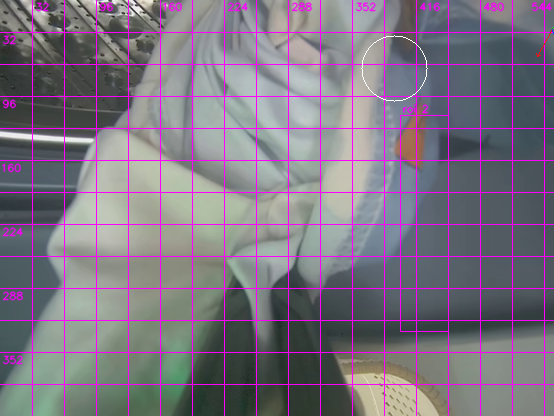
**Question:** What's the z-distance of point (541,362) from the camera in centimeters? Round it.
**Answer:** 35

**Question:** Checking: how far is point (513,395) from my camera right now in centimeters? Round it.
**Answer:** 34

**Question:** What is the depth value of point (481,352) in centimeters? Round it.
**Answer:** 36

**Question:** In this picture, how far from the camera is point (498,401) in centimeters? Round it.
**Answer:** 34

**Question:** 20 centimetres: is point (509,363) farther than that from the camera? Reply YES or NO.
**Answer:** YES

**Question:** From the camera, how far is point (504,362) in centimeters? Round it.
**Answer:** 35

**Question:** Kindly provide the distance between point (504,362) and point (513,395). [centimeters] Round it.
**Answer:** 4

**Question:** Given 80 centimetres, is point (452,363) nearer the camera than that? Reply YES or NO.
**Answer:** YES

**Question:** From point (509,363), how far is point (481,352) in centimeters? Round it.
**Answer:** 4

